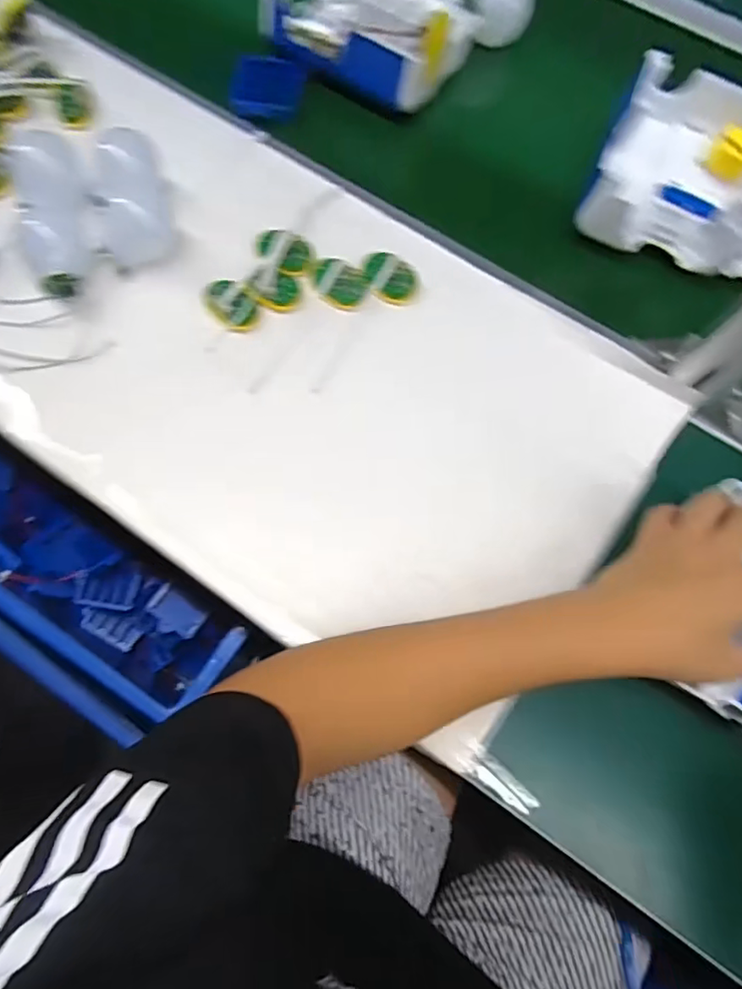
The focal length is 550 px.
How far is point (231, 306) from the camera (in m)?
0.470
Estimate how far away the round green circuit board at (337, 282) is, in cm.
48.0
